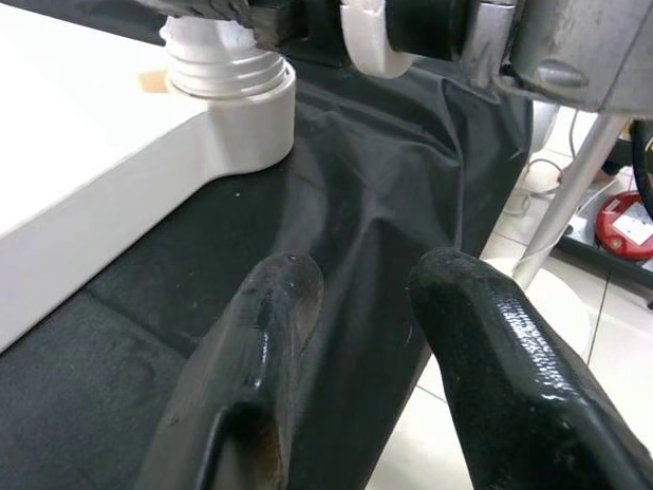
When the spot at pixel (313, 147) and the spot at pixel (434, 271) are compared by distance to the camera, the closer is the spot at pixel (434, 271).
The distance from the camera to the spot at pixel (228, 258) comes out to 17.5cm.
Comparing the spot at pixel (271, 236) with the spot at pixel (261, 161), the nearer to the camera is the spot at pixel (271, 236).
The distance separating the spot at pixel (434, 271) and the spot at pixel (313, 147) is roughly 16.8cm.
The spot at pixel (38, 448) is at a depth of 12.2cm.
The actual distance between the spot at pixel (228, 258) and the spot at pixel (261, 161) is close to 6.4cm.
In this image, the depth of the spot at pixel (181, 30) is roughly 17.3cm.
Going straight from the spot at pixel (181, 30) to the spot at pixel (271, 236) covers 9.1cm.
